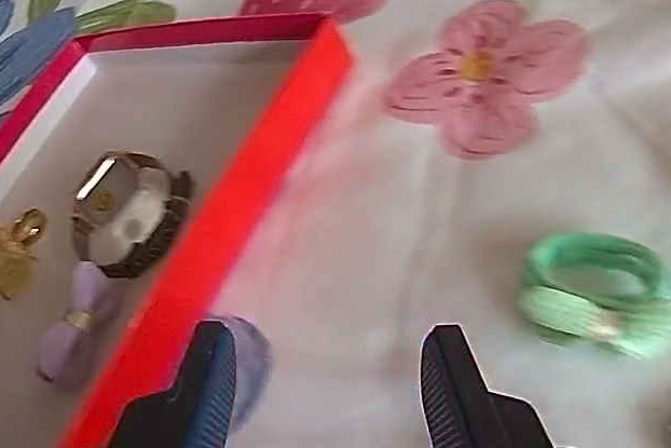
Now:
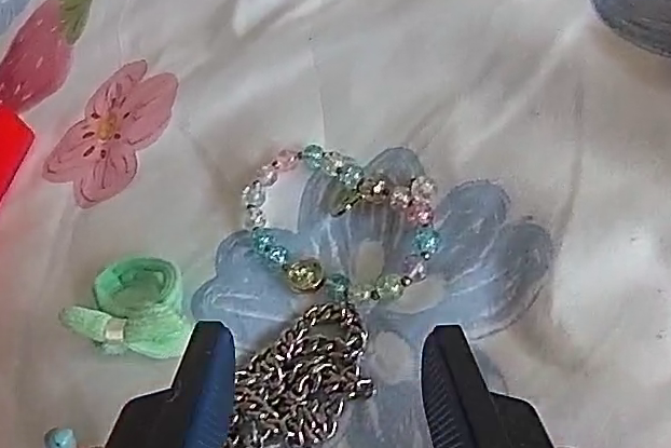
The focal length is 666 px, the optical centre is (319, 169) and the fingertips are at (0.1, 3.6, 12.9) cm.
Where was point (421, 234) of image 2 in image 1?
out of view
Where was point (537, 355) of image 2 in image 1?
out of view
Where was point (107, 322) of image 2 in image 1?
[594, 312]
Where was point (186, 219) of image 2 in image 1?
[630, 196]
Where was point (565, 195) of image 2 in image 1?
out of view
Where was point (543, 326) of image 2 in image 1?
out of view
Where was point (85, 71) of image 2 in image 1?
out of view
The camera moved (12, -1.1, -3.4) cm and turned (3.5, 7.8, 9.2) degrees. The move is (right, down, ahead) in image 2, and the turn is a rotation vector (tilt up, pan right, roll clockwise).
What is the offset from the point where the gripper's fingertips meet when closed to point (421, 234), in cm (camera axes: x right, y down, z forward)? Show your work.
In image 1: out of view, so can't triangulate
Depth ≈ 19.1 cm
Right of the camera = (x - centre x) * depth / focal length = (421 - 319) * 19.1 / 666 = 2.9 cm
Down from the camera = (y - centre y) * depth / focal length = (234 - 169) * 19.1 / 666 = 1.9 cm
From the fingertips = (right, down, depth) - fingertips = (2.9, 1.9, 19.1) - (0.1, 3.6, 12.9) = (2.8, -1.7, 6.2) cm
If I closed now, would that point be between the fingertips? no
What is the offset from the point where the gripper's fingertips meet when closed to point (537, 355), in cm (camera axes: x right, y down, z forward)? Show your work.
In image 1: out of view, so can't triangulate
Depth ≈ 15.4 cm
Right of the camera ≈ 5.4 cm
Down from the camera ≈ 4.6 cm
From the fingertips = (right, down, depth) - fingertips = (5.4, 4.6, 15.4) - (0.1, 3.6, 12.9) = (5.3, 1.0, 2.5) cm
If I closed now, would that point be between the fingertips? no
